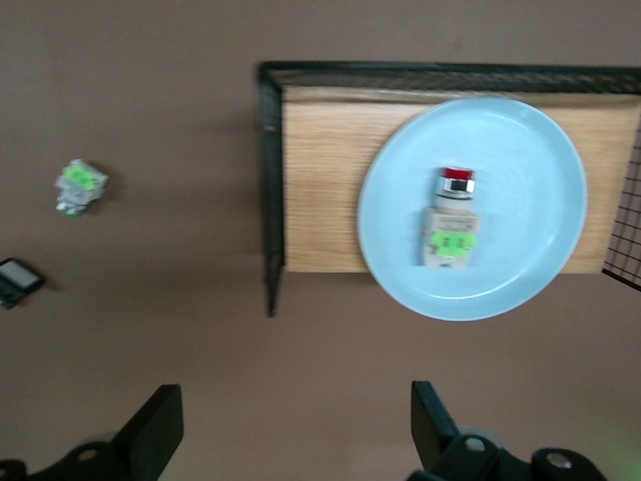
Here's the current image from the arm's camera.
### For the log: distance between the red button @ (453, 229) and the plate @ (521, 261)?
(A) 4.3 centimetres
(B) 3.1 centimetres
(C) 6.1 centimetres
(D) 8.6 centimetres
D

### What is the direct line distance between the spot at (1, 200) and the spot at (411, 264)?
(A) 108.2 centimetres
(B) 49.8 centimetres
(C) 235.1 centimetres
B

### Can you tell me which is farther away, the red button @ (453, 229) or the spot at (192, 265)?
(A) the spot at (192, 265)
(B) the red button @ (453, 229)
A

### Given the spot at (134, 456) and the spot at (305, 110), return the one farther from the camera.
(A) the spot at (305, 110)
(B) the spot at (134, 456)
A

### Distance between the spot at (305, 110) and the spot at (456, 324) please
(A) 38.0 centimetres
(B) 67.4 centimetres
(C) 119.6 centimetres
A

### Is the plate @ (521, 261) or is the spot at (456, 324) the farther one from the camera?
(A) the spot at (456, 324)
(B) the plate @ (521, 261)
A

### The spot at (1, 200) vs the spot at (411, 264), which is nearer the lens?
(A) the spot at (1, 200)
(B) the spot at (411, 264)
B

